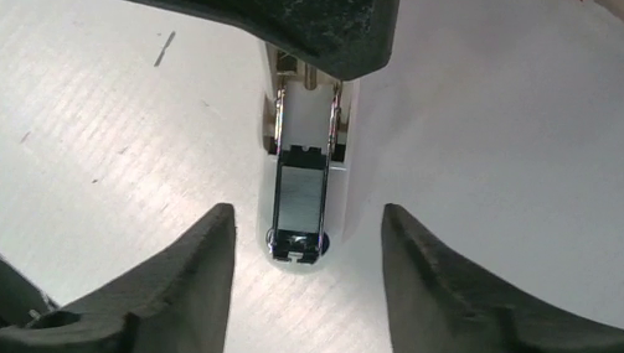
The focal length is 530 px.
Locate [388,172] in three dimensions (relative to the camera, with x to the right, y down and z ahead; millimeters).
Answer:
(24, -1, 169)

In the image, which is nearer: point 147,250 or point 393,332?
point 393,332

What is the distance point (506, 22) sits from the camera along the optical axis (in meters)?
0.156

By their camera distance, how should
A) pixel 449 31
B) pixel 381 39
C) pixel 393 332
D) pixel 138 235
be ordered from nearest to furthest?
pixel 381 39 < pixel 393 332 < pixel 449 31 < pixel 138 235

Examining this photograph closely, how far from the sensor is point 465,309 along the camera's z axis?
0.258 feet

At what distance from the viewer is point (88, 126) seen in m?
0.175

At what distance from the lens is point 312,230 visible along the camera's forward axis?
15.7 cm

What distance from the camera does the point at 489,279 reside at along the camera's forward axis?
0.309 feet

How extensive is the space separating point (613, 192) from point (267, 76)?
11.2cm

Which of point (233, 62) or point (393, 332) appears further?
point (233, 62)

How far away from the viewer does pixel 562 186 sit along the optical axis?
0.165 m

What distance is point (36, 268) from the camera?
0.614 ft

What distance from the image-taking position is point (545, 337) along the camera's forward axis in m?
0.062

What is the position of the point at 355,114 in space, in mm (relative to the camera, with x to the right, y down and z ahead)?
(13, -19, 165)

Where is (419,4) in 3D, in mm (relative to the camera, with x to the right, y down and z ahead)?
(32, -52, 157)

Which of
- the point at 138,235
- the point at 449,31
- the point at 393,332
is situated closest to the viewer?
the point at 393,332

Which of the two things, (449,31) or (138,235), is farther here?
(138,235)

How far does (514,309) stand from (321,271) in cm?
10.4

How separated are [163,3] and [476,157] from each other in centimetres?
11.5

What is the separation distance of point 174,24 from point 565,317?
13.7 centimetres

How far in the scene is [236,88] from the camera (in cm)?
16.8

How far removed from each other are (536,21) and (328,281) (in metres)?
0.104
